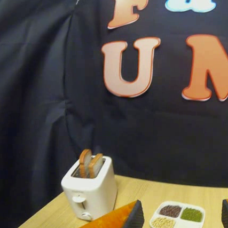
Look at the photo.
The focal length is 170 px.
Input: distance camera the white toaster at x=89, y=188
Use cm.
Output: 42.8
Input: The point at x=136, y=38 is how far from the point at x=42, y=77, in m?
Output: 0.630
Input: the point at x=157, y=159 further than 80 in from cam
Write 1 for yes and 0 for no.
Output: 0
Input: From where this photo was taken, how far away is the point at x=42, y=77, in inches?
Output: 40.8
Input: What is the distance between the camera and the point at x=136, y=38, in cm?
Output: 77.5
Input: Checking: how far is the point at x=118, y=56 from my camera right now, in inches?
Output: 33.3
